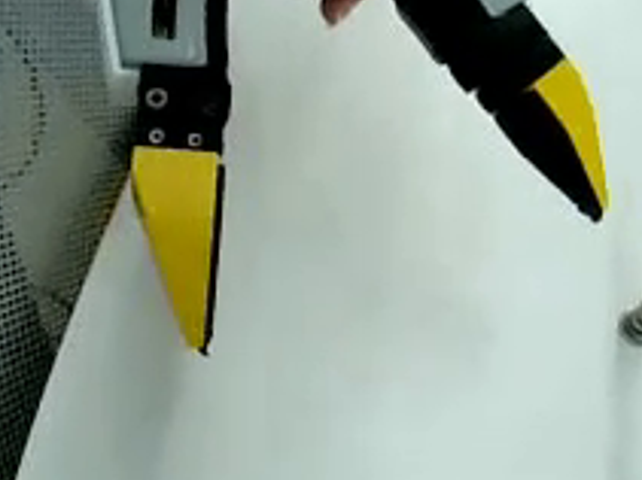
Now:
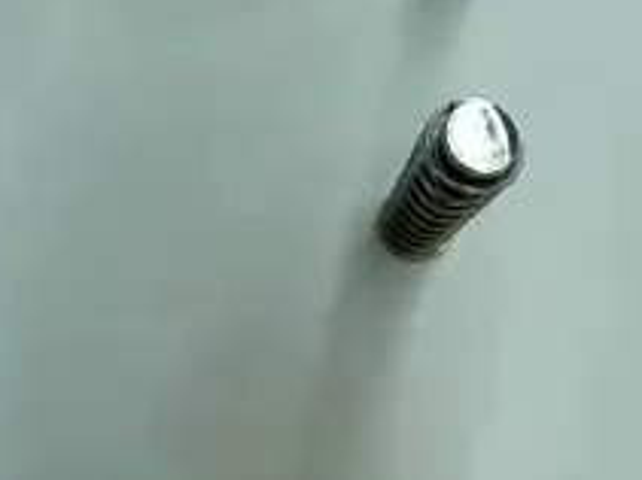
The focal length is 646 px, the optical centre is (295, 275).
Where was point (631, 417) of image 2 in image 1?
out of view
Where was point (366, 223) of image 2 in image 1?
out of view
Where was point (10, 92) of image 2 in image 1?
[352, 463]
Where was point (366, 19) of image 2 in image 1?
[585, 397]
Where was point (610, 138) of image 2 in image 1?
out of view
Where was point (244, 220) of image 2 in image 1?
out of view
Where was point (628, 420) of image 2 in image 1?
out of view
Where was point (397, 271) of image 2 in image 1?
out of view
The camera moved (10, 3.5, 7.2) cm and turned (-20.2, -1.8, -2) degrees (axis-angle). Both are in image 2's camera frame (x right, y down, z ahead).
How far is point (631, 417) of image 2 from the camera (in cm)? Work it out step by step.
Match in image 1: out of view, so can't triangulate
Estimated depth ≈ 14.0 cm
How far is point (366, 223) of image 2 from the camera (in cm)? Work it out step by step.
Match in image 1: out of view, so can't triangulate
Estimated depth ≈ 14.7 cm
